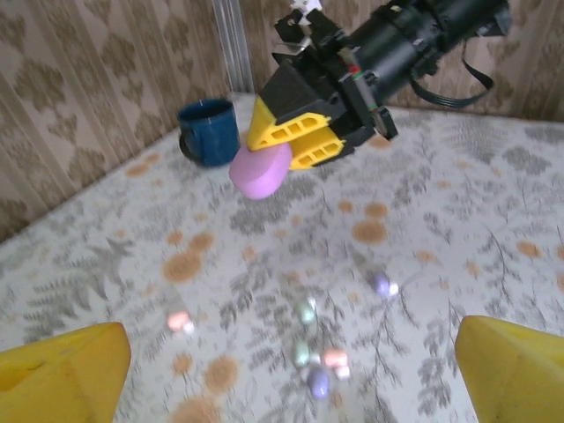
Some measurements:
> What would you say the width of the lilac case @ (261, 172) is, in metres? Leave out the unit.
0.045
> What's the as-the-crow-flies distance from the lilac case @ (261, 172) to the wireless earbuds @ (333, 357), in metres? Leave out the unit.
0.159
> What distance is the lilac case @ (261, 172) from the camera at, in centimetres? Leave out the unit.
25.4
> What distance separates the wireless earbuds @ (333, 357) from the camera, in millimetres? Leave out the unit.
277
